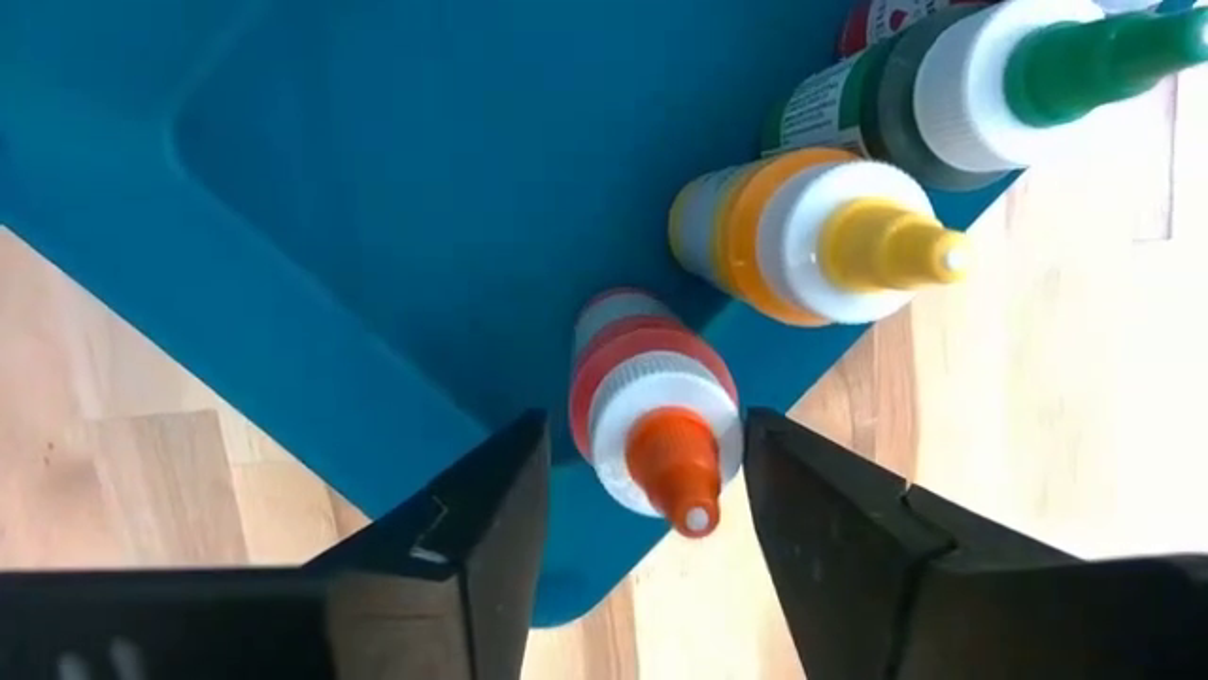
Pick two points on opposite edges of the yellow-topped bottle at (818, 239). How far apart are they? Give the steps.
Real size ≈ 3.1 cm
Edge pixels: (813, 149), (824, 324)
Apparent size = sqrt((824 - 813)^2 + (324 - 149)^2) = 175 px
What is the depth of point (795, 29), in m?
0.19
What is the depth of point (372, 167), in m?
0.19
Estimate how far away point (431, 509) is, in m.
0.07
